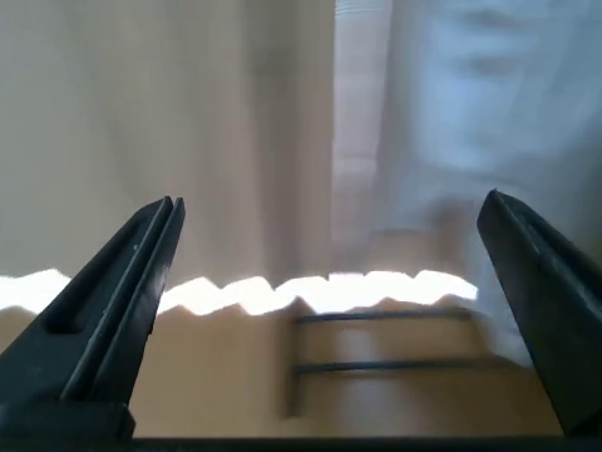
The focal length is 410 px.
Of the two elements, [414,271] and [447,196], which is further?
[414,271]

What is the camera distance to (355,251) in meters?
1.22

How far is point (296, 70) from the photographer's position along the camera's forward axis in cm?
86.4

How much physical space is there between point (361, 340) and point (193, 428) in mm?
527

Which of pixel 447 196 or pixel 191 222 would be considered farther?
pixel 191 222

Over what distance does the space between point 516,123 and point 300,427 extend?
869mm

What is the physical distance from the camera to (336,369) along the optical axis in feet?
3.85

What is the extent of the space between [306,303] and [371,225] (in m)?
0.35

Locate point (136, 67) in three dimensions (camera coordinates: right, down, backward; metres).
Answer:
(-0.341, -0.327, -0.839)

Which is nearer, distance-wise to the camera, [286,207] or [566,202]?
[566,202]

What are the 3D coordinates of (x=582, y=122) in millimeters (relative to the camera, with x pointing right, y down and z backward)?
(415, -153, -601)

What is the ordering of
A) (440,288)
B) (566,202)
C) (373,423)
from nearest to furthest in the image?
(566,202)
(373,423)
(440,288)

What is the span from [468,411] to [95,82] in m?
1.20

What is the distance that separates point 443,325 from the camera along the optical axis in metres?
1.25

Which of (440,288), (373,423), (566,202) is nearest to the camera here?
(566,202)

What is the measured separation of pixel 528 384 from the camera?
1103mm

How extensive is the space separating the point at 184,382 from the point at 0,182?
72.9 centimetres

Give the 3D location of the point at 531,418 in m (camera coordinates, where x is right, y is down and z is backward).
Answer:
(0.590, 0.495, -1.043)

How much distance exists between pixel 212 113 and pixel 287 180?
24.9 cm

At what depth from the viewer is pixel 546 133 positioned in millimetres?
646

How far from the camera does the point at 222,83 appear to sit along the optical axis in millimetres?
863

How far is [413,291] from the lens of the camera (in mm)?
1322

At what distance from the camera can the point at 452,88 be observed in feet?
2.48
